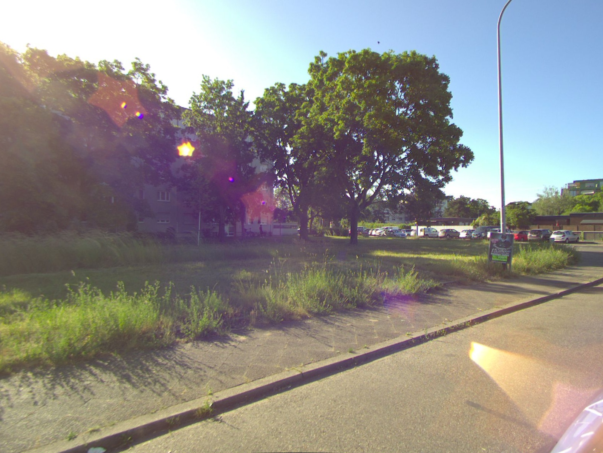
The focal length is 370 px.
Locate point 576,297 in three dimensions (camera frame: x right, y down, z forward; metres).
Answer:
(6.03, 1.49, 8.32)

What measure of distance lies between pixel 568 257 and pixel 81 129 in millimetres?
26840

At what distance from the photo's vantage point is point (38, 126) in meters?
20.3

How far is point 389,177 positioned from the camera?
23.1 meters

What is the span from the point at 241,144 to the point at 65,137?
1988 centimetres

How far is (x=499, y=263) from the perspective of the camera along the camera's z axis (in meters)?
11.4

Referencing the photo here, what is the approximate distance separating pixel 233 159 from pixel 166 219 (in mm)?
16807

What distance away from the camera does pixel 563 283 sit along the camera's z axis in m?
9.97

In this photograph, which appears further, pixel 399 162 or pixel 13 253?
pixel 399 162

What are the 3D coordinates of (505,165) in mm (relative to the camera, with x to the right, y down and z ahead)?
(6322, -1813, 11662)

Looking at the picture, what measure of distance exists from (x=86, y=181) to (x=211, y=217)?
20610 millimetres

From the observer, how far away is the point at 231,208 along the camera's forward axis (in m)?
41.5

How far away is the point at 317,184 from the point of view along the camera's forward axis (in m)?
29.2

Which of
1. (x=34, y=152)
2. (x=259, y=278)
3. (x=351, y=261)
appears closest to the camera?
(x=259, y=278)

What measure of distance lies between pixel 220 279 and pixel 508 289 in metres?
6.83

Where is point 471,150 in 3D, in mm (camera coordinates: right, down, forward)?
(10675, -4594, 23557)

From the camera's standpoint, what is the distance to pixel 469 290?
8685 mm

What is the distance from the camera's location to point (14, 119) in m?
18.7

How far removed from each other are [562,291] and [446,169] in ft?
60.6

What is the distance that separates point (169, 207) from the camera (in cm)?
4717

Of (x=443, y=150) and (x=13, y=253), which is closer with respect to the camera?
(x=13, y=253)

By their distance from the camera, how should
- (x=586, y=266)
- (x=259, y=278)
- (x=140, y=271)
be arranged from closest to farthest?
(x=259, y=278) < (x=140, y=271) < (x=586, y=266)
